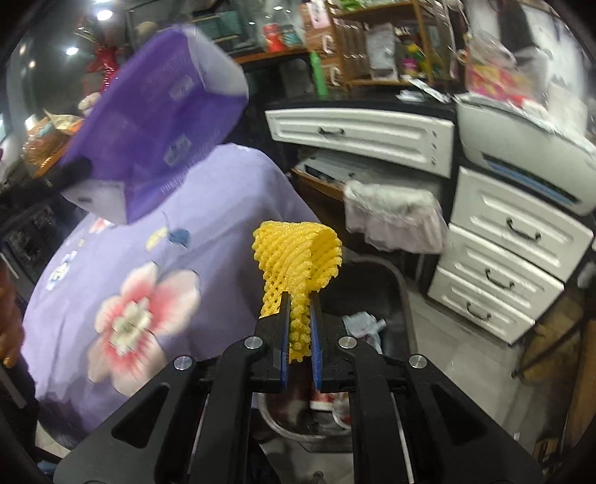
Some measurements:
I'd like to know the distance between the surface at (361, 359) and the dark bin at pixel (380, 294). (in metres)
0.364

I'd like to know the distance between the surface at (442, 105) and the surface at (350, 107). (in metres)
0.278

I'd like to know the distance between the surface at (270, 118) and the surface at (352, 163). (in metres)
0.404

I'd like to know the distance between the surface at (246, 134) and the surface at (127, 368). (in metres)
1.768

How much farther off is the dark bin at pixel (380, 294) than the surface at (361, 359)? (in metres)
0.334

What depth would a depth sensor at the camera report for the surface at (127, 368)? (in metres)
0.130

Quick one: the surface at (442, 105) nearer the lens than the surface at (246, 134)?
yes

